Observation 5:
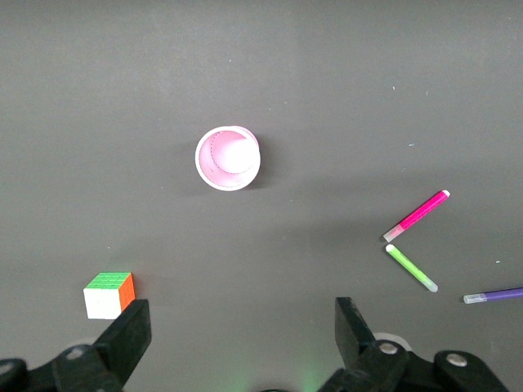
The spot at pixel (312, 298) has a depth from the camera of 607 mm.
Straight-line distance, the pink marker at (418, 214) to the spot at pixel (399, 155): 112 mm.
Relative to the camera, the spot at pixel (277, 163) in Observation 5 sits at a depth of 537 mm.
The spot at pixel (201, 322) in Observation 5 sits 625 mm from the camera.
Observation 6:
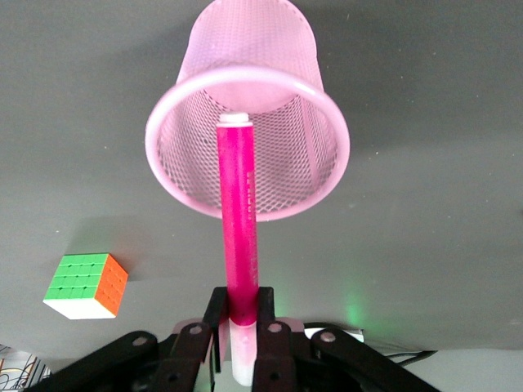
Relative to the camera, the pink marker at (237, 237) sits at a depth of 132 mm.
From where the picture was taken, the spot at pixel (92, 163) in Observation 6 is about 275 mm away.
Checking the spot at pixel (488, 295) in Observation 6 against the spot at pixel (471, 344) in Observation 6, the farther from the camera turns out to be the spot at pixel (471, 344) in Observation 6.
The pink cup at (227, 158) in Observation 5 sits 530 mm from the camera.
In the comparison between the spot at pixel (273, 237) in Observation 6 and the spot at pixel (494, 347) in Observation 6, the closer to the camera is the spot at pixel (273, 237) in Observation 6.
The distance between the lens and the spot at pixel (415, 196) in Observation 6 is 310 mm.
